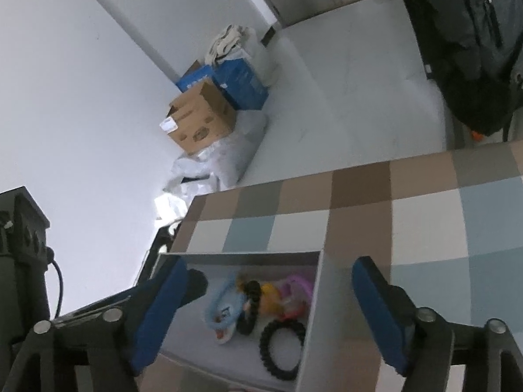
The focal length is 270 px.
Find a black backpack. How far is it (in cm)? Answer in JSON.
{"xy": [466, 6], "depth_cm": 19.8}
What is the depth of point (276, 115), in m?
1.292
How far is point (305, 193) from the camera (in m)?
0.295
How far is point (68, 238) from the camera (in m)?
0.793
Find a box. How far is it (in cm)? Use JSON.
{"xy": [201, 117], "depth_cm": 108.3}
